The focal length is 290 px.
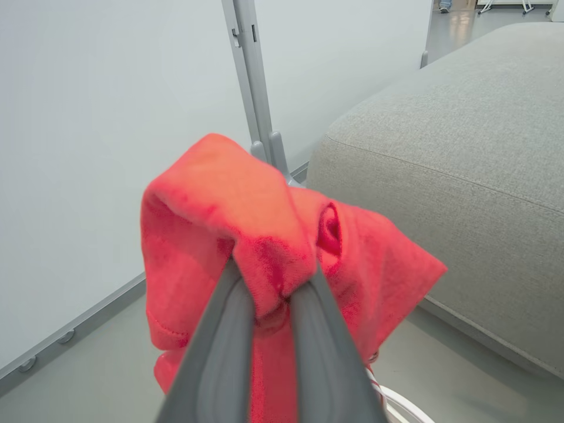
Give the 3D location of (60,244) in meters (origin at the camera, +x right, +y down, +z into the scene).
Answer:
(-0.395, 0.059, 0.485)

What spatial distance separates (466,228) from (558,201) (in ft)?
0.308

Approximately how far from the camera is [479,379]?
0.470 m

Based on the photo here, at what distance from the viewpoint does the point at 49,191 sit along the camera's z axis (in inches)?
17.47

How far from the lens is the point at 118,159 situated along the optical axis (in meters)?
0.504

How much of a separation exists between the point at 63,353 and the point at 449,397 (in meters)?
0.730

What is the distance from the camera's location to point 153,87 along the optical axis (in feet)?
1.648

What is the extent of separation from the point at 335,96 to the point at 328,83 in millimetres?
59

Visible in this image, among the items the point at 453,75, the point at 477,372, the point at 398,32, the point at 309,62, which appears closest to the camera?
the point at 477,372

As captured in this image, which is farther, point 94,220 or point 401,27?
point 401,27

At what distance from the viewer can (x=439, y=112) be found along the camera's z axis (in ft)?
1.525

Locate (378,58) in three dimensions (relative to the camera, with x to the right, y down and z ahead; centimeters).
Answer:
(32.4, -51.5, 96.8)

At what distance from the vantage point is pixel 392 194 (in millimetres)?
435

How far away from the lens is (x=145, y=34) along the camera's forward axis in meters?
0.460

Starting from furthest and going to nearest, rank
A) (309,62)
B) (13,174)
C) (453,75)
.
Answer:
1. (309,62)
2. (453,75)
3. (13,174)

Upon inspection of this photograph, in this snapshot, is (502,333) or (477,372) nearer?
(502,333)

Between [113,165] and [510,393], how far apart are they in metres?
0.751

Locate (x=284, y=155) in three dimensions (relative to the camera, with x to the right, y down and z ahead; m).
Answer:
(0.007, -0.156, 0.801)

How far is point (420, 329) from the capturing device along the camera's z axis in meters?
0.546

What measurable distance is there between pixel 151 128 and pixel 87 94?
120 mm

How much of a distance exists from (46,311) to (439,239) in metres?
0.685

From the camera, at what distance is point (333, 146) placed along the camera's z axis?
1.670 ft

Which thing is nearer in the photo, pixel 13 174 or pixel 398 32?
pixel 13 174
